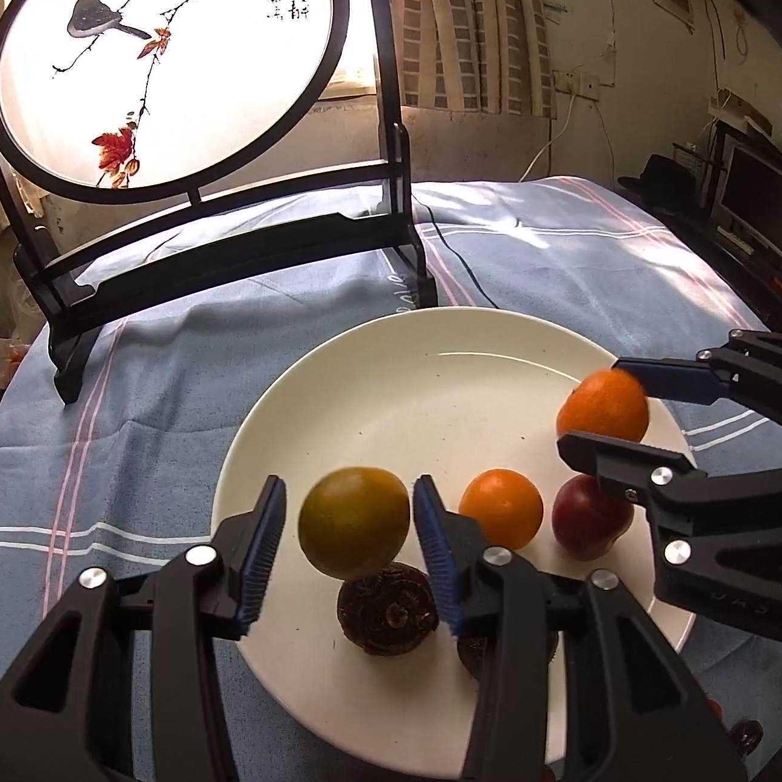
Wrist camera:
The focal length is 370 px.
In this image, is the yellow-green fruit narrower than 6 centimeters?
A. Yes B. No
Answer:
A
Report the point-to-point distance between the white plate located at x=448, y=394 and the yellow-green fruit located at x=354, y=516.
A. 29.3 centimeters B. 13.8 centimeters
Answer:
B
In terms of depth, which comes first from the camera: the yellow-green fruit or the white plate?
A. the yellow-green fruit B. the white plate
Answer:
A
